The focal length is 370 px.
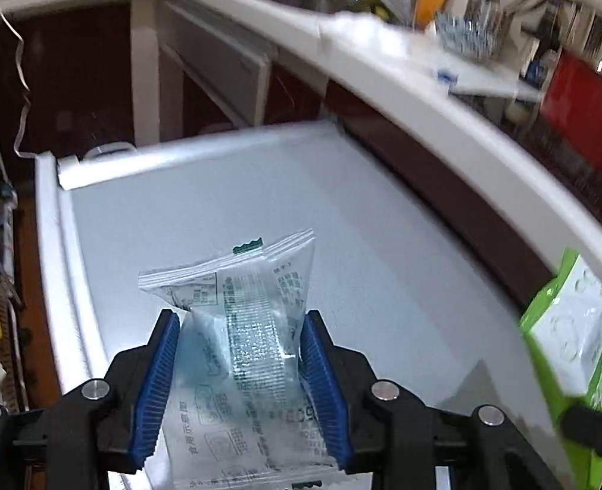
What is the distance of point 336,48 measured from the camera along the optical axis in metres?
0.405

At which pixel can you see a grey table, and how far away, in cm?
[361,216], 37.0 cm

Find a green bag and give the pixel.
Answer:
[582, 341]

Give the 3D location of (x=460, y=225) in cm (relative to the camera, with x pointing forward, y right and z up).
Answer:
(35.7, 16.8, 2.0)

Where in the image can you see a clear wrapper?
(242, 371)

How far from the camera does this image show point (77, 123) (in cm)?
107.5

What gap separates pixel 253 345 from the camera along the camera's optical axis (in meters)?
0.115

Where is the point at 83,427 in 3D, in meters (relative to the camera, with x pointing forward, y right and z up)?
(0.057, -0.042, -0.037)

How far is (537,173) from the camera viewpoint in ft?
0.924

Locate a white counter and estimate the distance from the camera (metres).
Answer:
(361,43), 0.408 metres

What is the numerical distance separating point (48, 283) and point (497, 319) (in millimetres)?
387

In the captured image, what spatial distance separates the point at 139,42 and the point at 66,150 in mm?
489

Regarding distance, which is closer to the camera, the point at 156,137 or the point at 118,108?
the point at 118,108

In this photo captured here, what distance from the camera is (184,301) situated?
0.125 metres

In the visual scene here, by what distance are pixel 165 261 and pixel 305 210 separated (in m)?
0.145

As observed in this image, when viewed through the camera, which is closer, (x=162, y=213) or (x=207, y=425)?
(x=207, y=425)

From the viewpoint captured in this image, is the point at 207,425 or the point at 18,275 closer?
the point at 207,425

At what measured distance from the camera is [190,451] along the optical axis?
0.101 meters

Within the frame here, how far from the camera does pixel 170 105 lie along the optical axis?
1.219 m

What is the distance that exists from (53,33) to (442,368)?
1.247 m

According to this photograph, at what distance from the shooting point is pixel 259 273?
125mm
